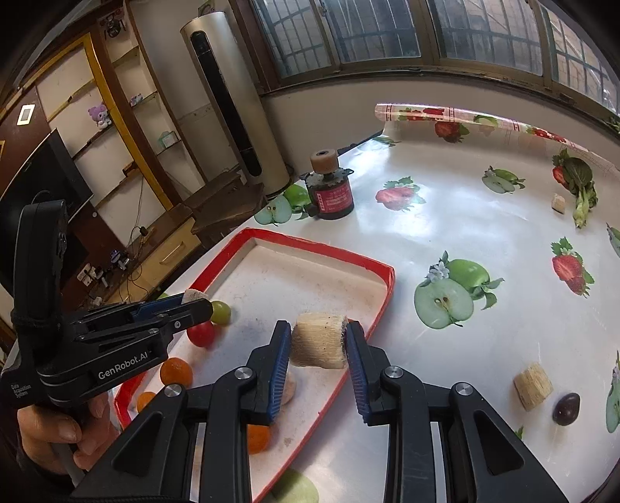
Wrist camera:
Operator: Distance of the spot at pixel column 226, row 148 from the lens?
Robot: 1837 mm
Operator: Is there a pale ridged chunk in this image?
Robot: yes
Operator: Point to a green grape, then give the depth in millimetres.
Robot: column 220, row 312, 236 mm
